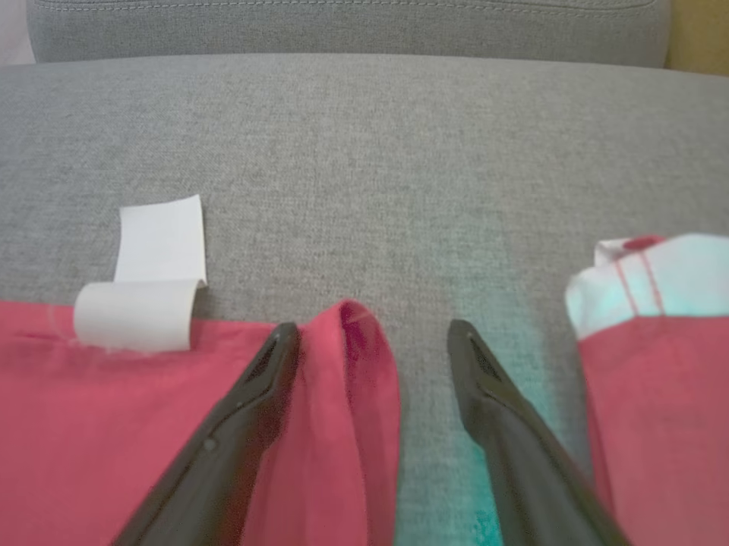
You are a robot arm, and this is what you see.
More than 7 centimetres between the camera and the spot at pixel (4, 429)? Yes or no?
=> Yes
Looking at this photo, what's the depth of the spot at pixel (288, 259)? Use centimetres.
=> 11.4 centimetres
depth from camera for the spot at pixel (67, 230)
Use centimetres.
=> 12.0 centimetres
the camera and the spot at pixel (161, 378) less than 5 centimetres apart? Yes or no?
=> No
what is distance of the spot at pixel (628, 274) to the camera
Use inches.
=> 3.1 inches
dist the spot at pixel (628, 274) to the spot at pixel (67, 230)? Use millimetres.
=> 158 millimetres
